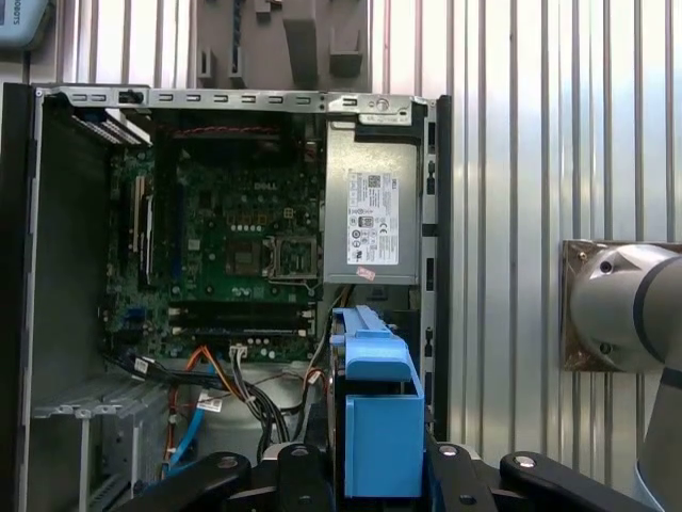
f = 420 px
> How long is the grey power supply?
A. 11.6 cm
B. 20.1 cm
A
> Is the grey power supply's width under 4 cm?
A. No
B. Yes
A
> How far is the motherboard from where the picture was taken?
A. 48.9 cm
B. 34.0 cm
A
> which is nearer, the disk or the grey power supply
A. the grey power supply
B. the disk
B
